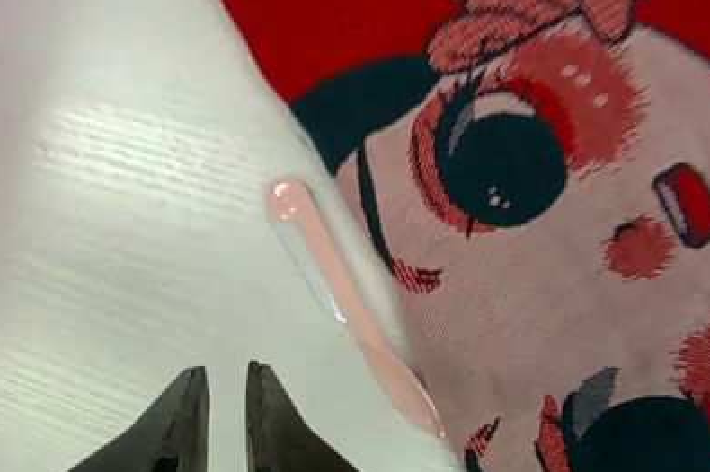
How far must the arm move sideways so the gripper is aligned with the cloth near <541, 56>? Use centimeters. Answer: Right 9.5 centimetres.
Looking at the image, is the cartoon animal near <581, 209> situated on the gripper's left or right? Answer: Right.
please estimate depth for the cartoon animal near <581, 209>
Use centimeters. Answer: 22.2 centimetres.
